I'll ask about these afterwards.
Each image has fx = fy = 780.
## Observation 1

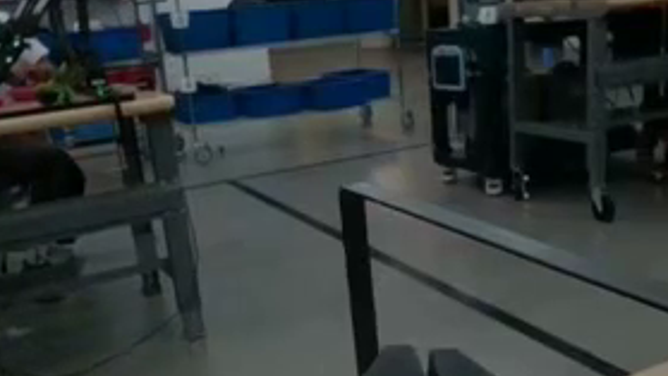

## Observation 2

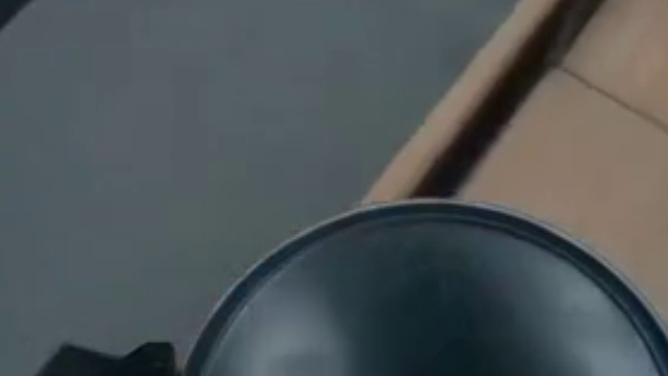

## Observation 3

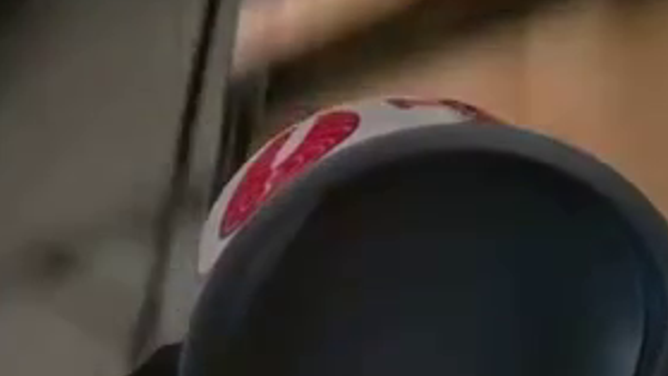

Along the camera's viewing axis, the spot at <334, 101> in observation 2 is 1.28 m out.
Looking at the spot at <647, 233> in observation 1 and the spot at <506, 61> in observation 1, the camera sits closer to the spot at <647, 233> in observation 1.
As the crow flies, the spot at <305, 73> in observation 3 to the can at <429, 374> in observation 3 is 0.64 m.
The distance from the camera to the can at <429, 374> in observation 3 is 0.10 m.
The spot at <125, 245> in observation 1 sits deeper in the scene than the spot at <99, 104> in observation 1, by 1.07 m.
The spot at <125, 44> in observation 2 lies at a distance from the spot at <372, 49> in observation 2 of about 0.41 m.
